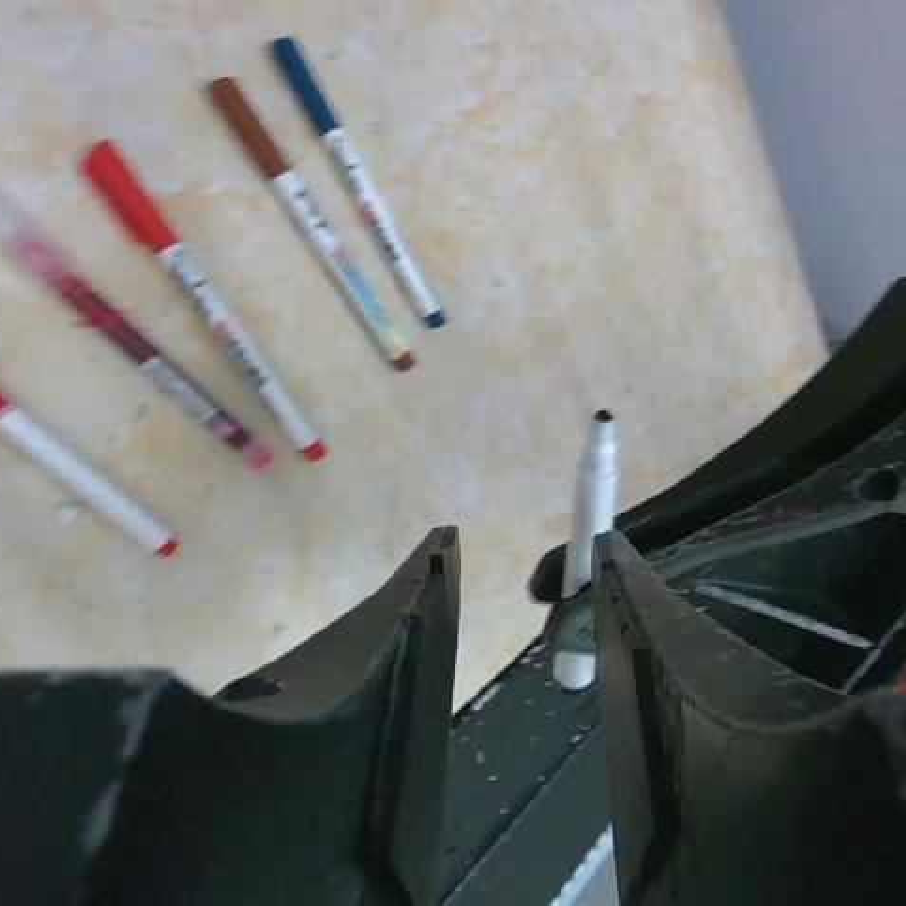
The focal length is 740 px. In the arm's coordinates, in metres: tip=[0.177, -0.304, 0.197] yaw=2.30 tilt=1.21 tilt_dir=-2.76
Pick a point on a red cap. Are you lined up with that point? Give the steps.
Red cap: pixel (106, 168)
Where the gripper would land if it went straight down: (217, 577)
Gap right in the picture ≈ -0.058 m
Gap up in the picture ≈ 0.143 m
Picture right, in the arm's axes = (cos(yaw), sin(yaw)) = (cos(2.30), sin(2.30)) = (-0.666, 0.746)
Picture up, in the arm's axes = (-sin(yaw), cos(yaw)) = (-0.746, -0.666)
Move = gap right * picture right + gap up * picture up = -0.058 * (-0.666, 0.746) + 0.143 * (-0.746, -0.666) = (-0.068, -0.139) m
Goal = tip + move = (0.177, -0.304) + (-0.068, -0.139) = (0.109, -0.443) m
Length of the move = sqrt((-0.068)^2 + (-0.139)^2) = 0.155 m
Lined up (within 0.02 m)? 0.155 >= 0.02, so no
